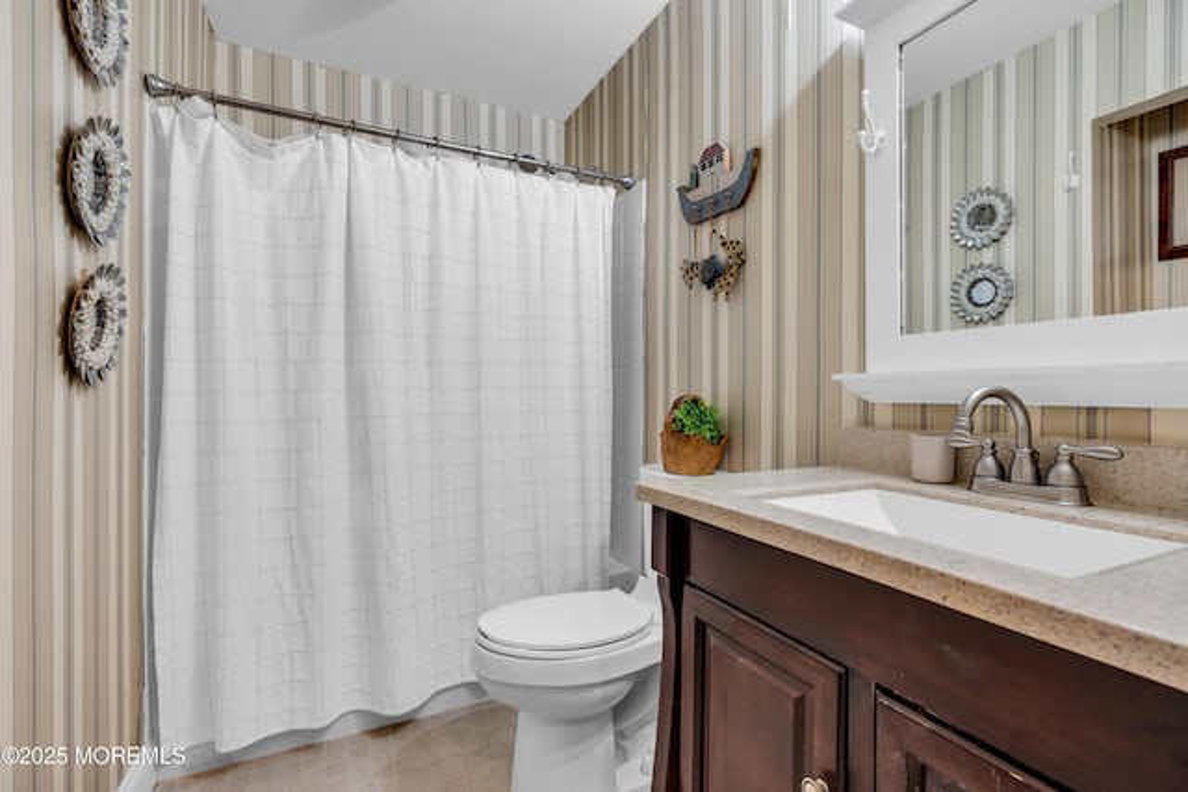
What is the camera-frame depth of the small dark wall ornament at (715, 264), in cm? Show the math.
Edges: (723, 233), (688, 288)
Physical span parallel to the image plane ~ 19.0 cm
Apparent span = sqrt((723 - 688)**2 + (288 - 233)**2) = 65 px
Focal length ~ 580 px
Distance = focal length * physical span / apparent span = 580 * 19.0 / 65 = 169.5 cm
